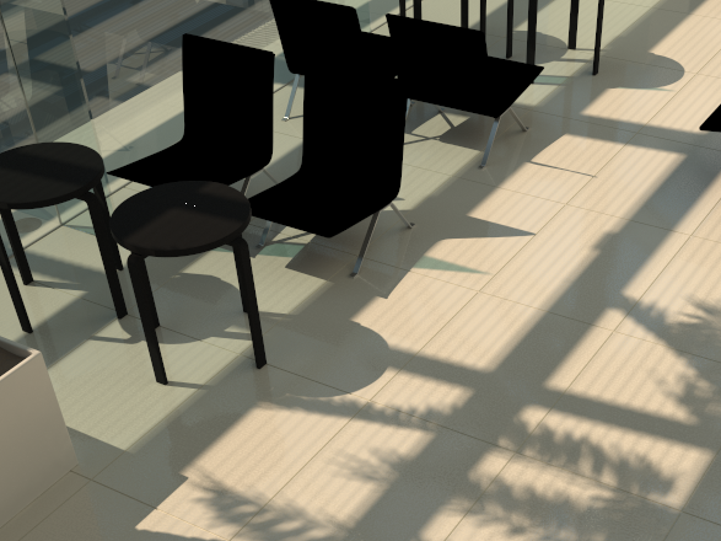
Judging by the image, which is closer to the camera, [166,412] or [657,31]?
[166,412]

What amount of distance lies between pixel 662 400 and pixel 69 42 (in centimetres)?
366

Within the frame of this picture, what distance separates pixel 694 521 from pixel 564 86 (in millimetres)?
4639

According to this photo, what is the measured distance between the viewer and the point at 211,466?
502 cm

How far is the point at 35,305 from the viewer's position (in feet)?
20.7

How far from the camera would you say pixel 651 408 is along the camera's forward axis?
5.17 m

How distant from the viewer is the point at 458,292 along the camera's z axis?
6.17 metres

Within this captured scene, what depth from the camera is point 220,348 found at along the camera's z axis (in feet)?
19.2

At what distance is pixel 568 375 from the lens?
214 inches

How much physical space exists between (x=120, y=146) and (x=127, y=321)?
1.68 metres

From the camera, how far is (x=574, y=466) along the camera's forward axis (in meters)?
4.85

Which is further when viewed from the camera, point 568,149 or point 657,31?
point 657,31

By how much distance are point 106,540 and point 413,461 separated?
1.43 metres

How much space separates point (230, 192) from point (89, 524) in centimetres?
183

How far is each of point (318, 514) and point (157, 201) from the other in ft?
6.06

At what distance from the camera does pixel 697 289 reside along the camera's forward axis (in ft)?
19.8

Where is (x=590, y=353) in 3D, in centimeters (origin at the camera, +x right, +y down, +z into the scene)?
(119, 42, 560)

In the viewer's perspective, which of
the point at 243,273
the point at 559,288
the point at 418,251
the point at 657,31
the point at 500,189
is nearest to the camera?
the point at 243,273

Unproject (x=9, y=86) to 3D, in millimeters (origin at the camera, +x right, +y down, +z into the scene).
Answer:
(-1975, -989, 6577)

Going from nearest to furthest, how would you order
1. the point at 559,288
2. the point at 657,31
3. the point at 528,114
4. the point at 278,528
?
the point at 278,528 < the point at 559,288 < the point at 528,114 < the point at 657,31

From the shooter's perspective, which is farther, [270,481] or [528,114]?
[528,114]

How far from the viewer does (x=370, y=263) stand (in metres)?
6.49

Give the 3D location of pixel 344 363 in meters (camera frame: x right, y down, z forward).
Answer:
(-0.09, 0.48, 5.66)
